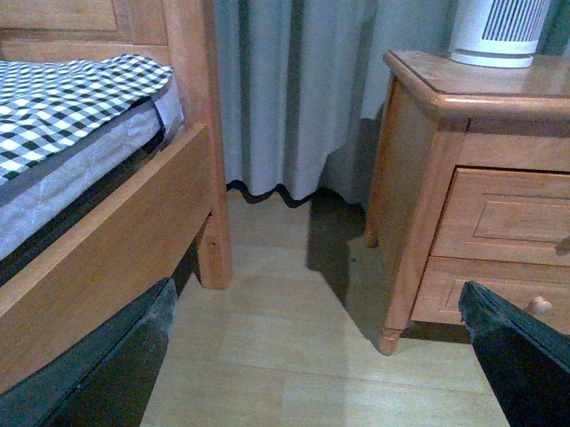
distance from camera to the nightstand at (418, 178): 49.3 centimetres.
the spot at (492, 165) camera distance: 45.3 centimetres.
camera range to the checked mattress at (62, 98): 37.1 centimetres.
the nightstand at (418, 178) → the spot at (515, 245) length: 17.9 centimetres.
